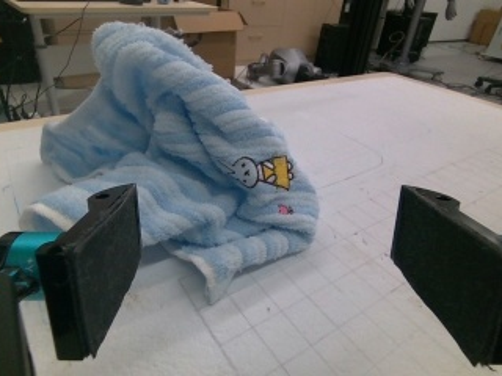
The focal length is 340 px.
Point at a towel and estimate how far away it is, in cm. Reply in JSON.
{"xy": [165, 132], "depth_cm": 21.8}
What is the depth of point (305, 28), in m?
2.925
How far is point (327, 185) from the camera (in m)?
0.303
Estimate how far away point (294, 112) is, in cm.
45.3
